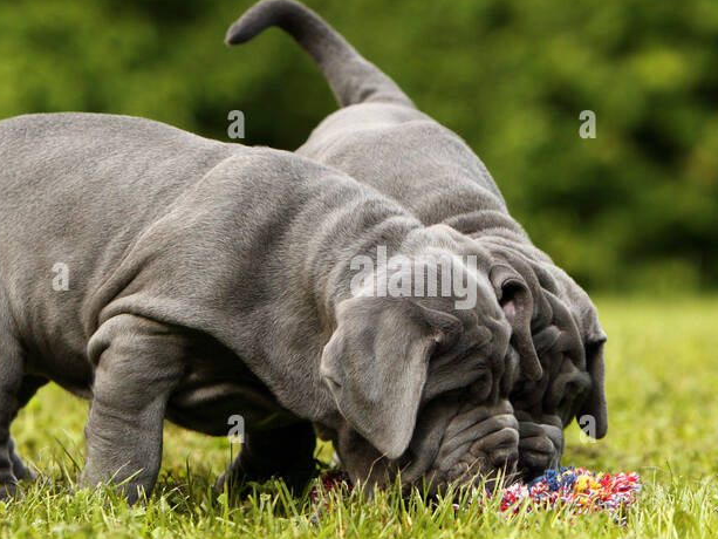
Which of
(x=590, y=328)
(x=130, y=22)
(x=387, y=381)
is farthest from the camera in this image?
(x=130, y=22)

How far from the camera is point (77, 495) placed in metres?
3.90

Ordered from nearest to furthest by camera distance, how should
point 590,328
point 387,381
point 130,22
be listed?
point 387,381
point 590,328
point 130,22

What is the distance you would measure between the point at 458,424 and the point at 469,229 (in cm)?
91

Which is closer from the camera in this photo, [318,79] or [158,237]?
[158,237]

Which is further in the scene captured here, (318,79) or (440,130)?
(318,79)

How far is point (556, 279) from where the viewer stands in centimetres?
439

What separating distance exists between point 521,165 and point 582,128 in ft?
2.70

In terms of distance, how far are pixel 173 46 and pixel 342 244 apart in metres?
13.4

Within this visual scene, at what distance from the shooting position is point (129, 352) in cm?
387

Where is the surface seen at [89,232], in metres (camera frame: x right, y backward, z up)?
(-0.75, -4.14, 0.10)

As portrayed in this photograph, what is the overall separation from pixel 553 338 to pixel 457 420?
446 millimetres

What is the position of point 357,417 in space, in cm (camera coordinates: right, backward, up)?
(0, -368, -37)

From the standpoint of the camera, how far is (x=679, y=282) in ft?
54.6

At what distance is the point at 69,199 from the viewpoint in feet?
13.7

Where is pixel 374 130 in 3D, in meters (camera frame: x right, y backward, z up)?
(0.05, -5.06, 0.47)

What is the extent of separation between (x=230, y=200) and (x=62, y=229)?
512 mm

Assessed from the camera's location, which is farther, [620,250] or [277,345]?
[620,250]

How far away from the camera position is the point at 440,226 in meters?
4.19

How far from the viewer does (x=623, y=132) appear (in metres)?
17.2

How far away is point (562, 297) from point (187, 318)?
114 centimetres

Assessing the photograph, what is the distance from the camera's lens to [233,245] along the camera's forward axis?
3931mm

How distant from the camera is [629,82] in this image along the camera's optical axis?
16.9 m
